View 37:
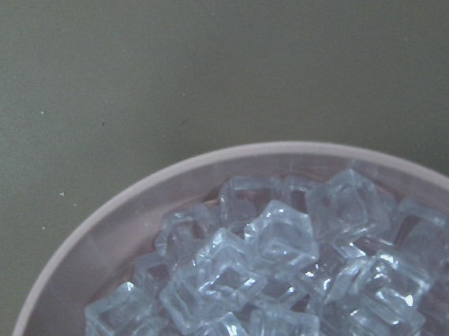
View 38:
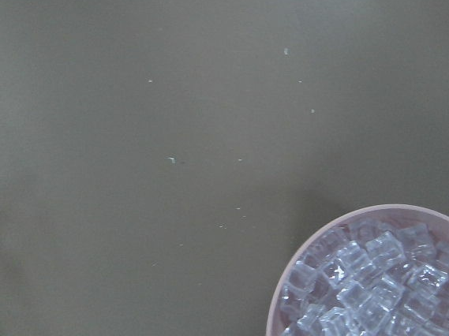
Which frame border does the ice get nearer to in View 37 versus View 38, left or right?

left

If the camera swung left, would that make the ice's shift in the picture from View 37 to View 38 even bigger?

yes

